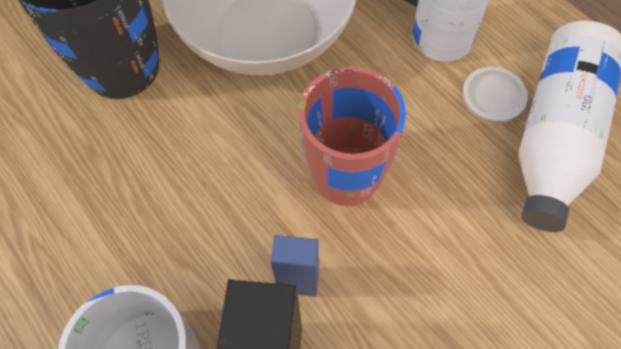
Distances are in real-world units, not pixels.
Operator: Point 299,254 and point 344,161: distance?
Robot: 2.5 inches
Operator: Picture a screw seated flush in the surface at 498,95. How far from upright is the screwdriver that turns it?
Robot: 0°
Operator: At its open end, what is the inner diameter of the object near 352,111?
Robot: 2.4 inches
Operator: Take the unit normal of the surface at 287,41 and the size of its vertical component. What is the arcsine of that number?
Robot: 90°
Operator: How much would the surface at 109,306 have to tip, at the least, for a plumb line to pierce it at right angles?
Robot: 89°
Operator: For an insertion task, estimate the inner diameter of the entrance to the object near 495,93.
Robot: 1.8 inches
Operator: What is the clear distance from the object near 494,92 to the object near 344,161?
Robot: 3.5 inches
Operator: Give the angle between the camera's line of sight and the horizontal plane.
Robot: 65°
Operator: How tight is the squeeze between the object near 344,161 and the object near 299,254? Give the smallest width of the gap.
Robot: 1.8 inches
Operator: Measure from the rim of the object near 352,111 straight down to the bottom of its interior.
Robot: 3.7 inches
